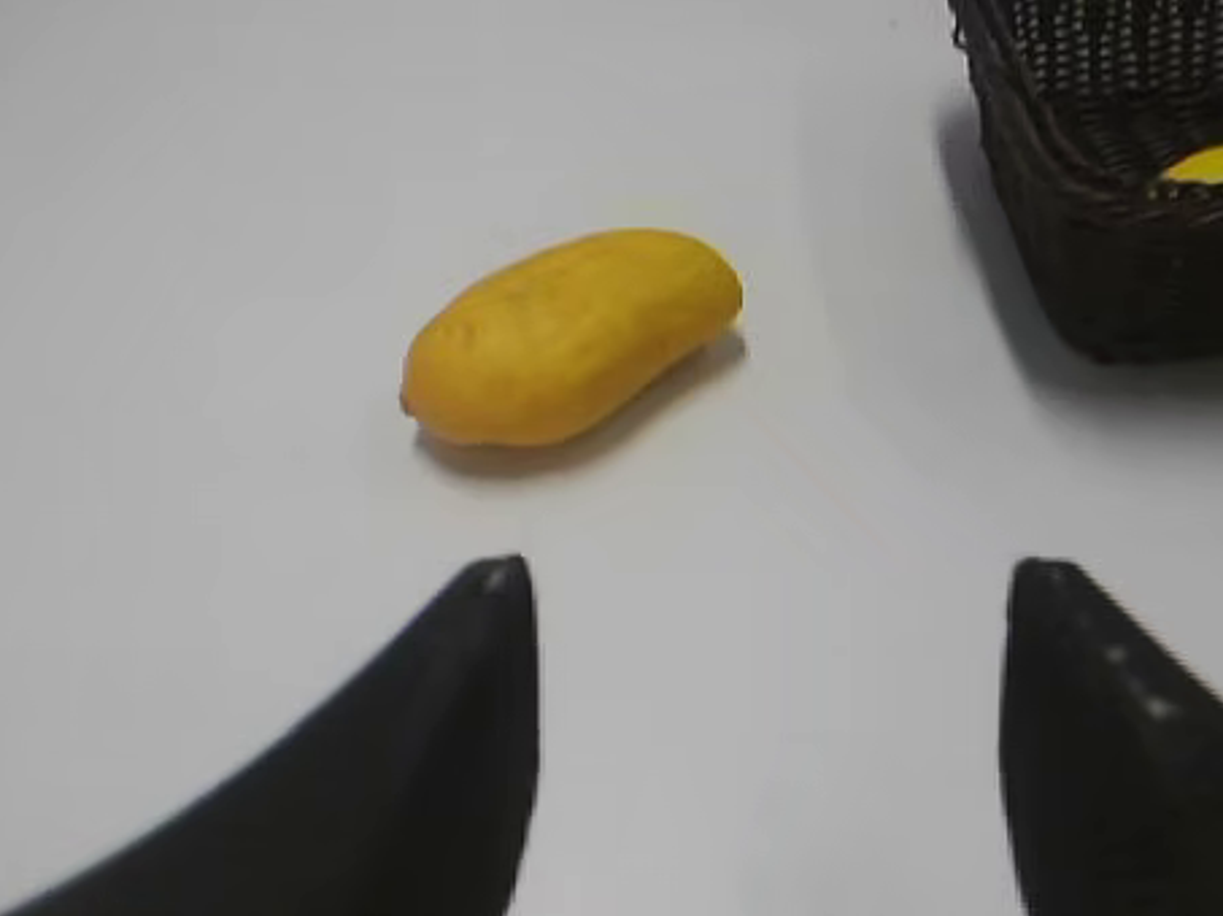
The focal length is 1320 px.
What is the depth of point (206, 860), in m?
0.072
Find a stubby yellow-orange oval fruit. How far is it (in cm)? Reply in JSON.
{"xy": [565, 333], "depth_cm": 41.1}
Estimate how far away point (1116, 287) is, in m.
0.445
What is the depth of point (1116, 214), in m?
0.418
